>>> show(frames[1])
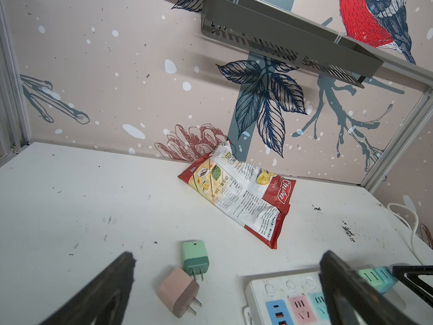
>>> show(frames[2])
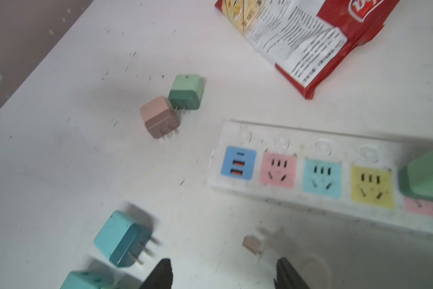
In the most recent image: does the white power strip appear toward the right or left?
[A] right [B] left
[A] right
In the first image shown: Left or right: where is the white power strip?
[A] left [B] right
[B] right
